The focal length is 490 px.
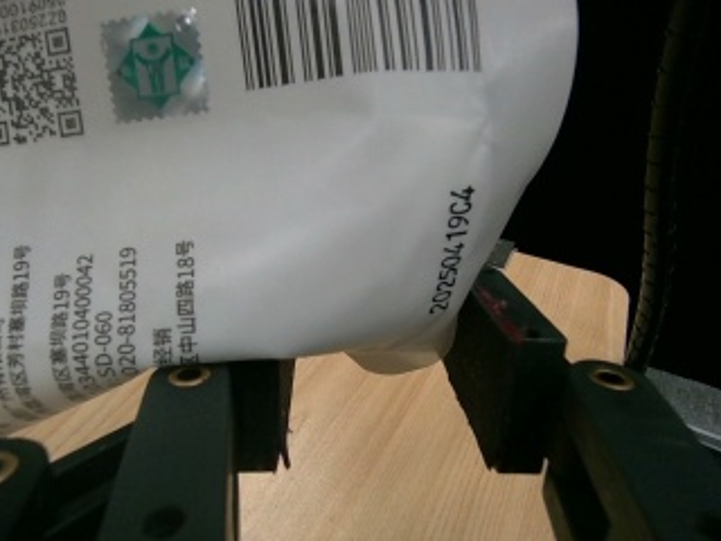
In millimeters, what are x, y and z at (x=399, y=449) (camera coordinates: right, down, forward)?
(17, 81, 221)

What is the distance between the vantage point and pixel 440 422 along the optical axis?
0.237 meters

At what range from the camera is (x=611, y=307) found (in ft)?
1.091

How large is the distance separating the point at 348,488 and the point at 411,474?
28 millimetres

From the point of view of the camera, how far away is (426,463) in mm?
217

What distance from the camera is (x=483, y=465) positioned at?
219mm

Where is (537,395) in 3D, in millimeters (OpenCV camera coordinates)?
(26, 19, 75)

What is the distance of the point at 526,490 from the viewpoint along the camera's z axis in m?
0.210

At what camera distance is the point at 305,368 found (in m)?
0.263

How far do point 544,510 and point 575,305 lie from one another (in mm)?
162

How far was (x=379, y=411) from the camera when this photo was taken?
0.789 feet

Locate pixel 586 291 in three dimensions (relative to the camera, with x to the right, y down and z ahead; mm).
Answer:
(154, 15, 346)

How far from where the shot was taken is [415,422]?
236 millimetres

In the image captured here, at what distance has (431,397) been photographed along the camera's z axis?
251 millimetres
